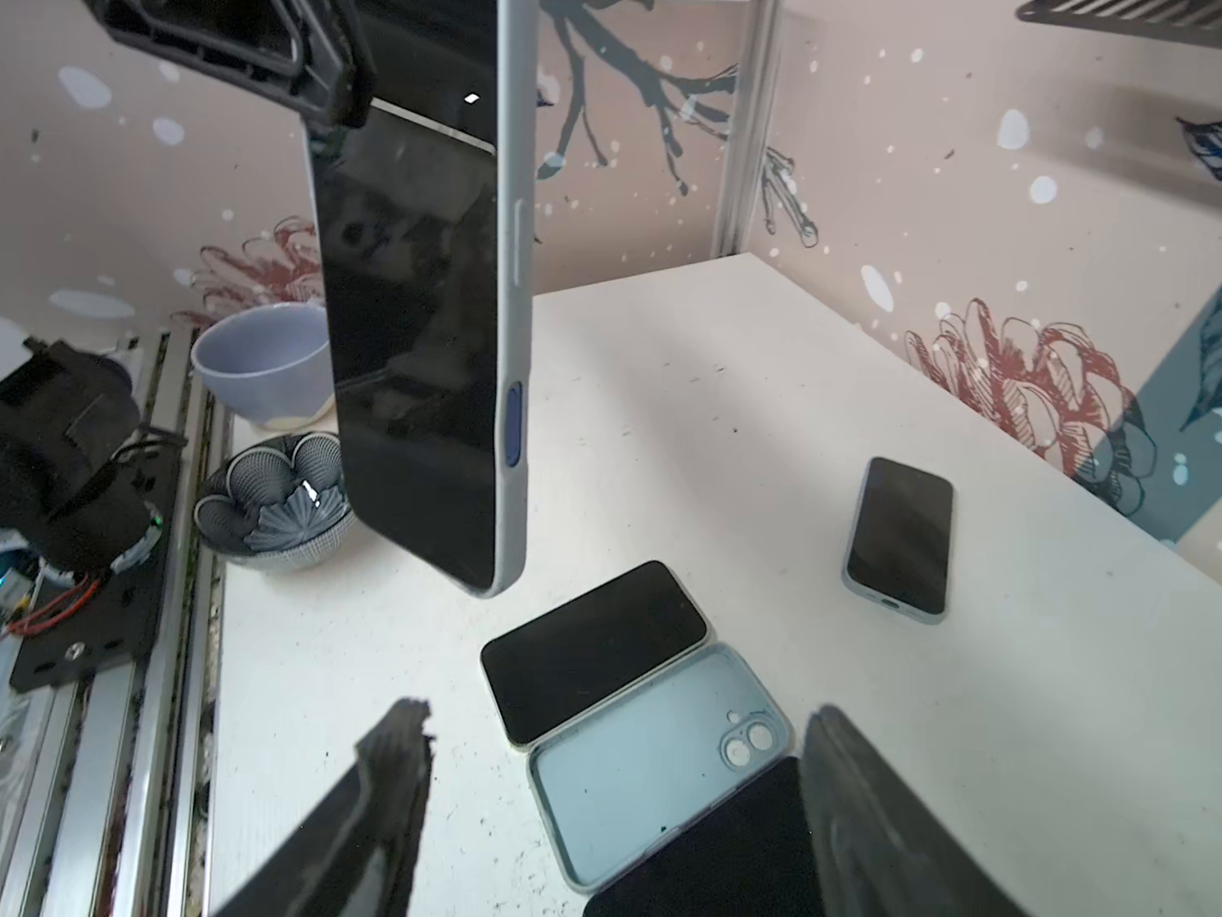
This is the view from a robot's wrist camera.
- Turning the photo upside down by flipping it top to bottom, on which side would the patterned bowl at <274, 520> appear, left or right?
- Left
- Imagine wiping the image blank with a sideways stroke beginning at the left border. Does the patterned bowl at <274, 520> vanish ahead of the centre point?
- Yes
